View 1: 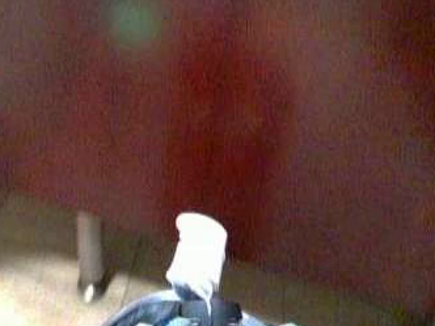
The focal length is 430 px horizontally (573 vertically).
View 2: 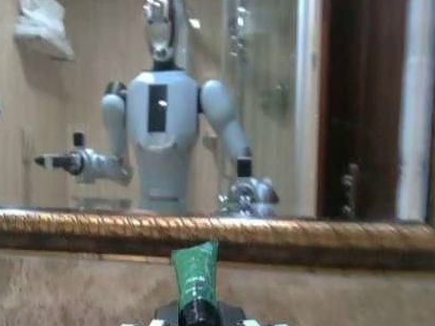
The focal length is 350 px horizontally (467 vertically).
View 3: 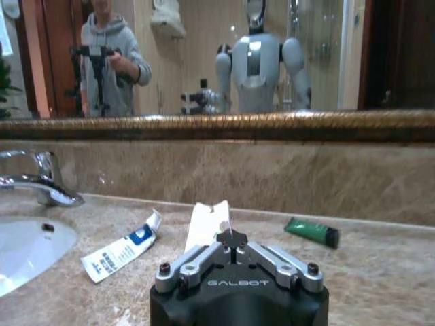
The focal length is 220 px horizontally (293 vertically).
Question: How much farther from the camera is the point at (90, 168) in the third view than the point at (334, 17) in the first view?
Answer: 0.208 meters

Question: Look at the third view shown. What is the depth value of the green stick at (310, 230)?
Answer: 0.421 meters

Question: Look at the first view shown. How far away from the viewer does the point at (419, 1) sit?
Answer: 0.443 meters

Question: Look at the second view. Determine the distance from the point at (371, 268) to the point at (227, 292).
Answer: 0.190 meters

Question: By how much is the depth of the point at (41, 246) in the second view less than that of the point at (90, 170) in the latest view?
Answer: 0.170 meters

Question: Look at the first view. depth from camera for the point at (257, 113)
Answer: 0.527 meters

